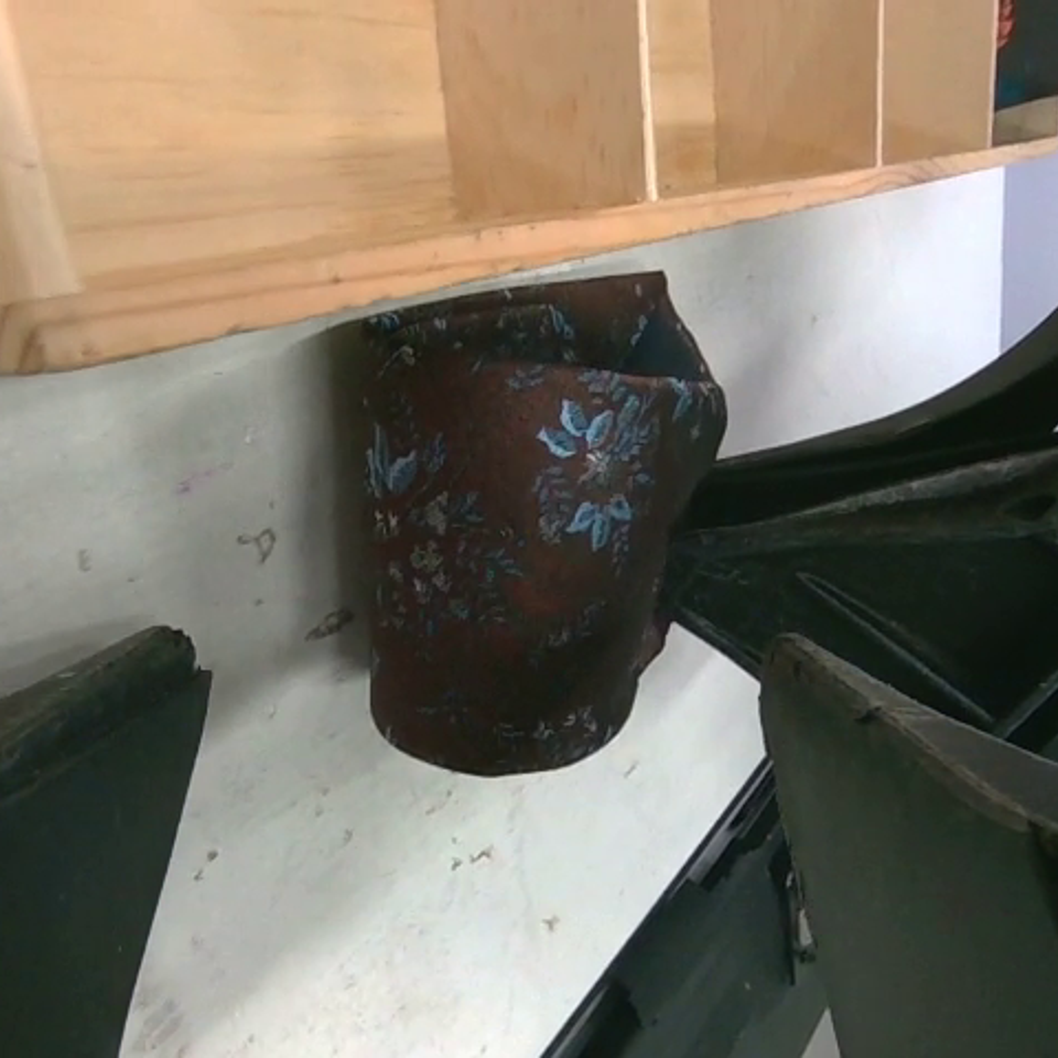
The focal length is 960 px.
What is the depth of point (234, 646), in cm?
16.9
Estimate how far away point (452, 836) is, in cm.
22.4
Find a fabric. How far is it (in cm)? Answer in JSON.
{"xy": [543, 395], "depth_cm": 14.7}
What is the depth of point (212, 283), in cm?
10.2
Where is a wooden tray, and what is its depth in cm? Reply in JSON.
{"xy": [120, 177], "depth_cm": 13.8}
